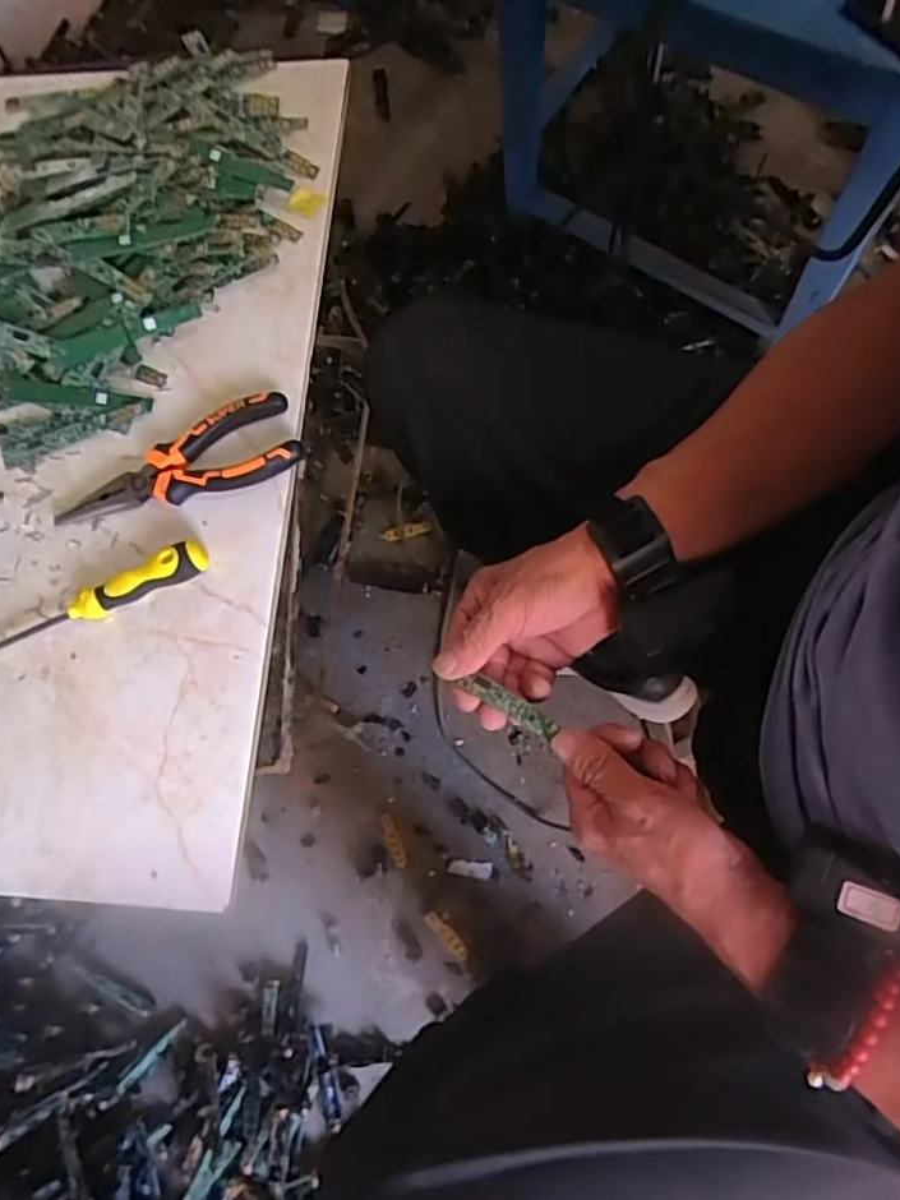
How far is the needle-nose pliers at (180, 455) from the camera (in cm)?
46.9
